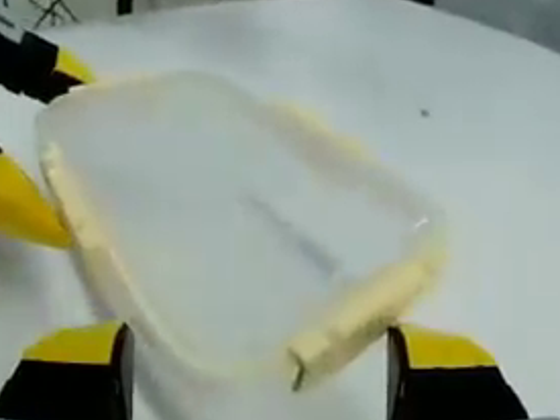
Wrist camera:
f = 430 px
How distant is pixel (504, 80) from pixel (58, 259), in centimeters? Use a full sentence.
As the crow flies, pixel (58, 259) to pixel (504, 80) is 55.2 cm.
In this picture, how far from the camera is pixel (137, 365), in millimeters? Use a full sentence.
Pixel (137, 365) appears at a camera distance of 164 mm.
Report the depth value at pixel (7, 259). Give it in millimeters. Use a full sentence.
The distance between the lens and pixel (7, 259) is 195 mm.
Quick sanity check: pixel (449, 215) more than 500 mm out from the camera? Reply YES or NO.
NO.
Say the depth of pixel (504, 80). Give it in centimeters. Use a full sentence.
Measured from the camera, pixel (504, 80) is 50.7 cm away.
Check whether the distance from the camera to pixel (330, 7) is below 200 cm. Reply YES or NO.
YES.
